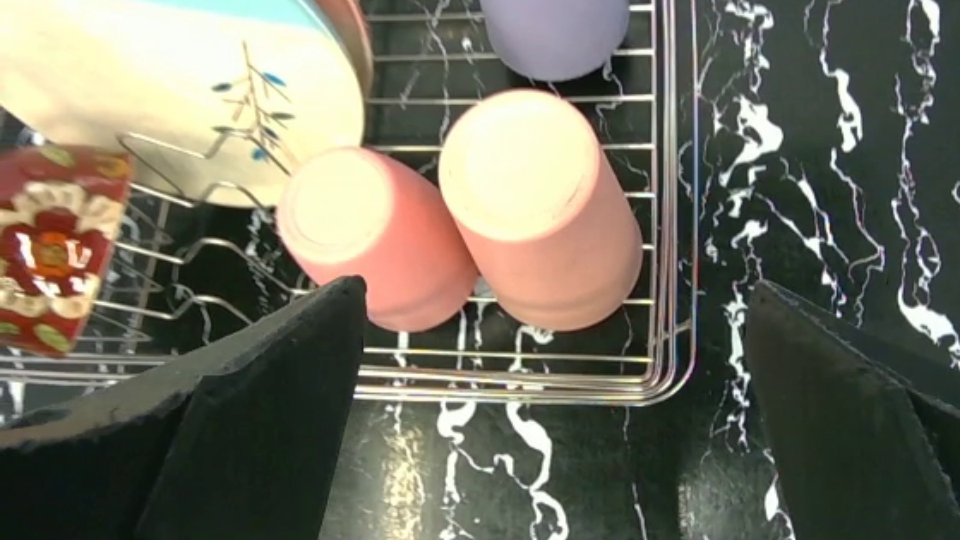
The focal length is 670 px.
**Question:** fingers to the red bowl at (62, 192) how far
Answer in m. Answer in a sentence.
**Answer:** It measures 0.289 m.

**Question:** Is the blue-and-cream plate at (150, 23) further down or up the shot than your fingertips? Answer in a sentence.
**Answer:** The blue-and-cream plate at (150, 23) is further up in the shot.

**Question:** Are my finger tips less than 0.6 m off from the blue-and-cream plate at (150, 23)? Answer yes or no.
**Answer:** Yes.

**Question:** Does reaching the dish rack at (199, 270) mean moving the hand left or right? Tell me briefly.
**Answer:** From what I can see, left.

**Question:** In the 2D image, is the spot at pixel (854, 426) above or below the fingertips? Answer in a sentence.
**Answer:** In the 2D image, the spot at pixel (854, 426) is below the fingertips.

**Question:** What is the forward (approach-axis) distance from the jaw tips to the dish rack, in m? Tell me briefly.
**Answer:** Estimated 0.164 m.

